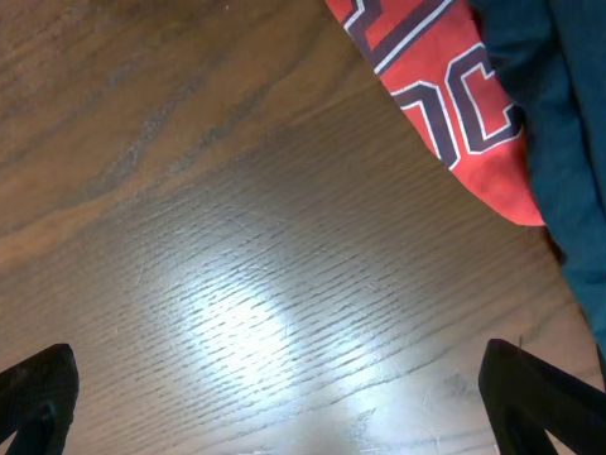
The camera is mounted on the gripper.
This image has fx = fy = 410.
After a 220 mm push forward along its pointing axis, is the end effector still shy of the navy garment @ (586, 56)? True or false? false
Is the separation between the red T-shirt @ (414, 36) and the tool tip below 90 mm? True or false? false
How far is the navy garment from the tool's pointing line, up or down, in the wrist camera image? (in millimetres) 66 mm up
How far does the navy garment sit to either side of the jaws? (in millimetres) 119 mm right
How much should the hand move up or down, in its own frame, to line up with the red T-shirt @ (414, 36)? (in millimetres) 73 mm up
